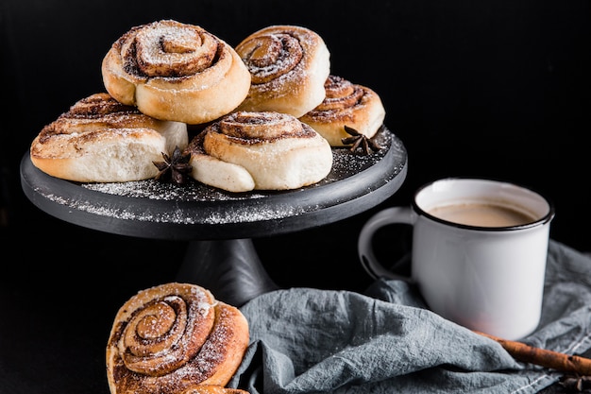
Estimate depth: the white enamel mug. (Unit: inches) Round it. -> around 31 inches
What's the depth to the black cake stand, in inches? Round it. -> around 27 inches
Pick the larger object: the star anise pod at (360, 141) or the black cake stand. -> the black cake stand
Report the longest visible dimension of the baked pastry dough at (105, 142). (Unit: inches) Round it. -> around 4 inches
